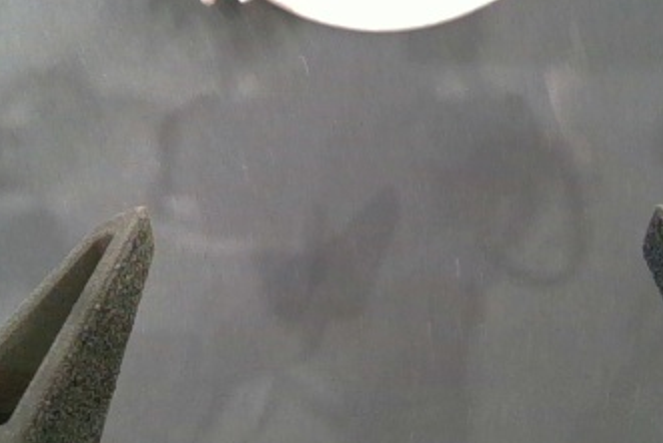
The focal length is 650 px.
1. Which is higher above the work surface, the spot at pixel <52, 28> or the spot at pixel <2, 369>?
the spot at pixel <2, 369>
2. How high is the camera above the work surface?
22.1 centimeters
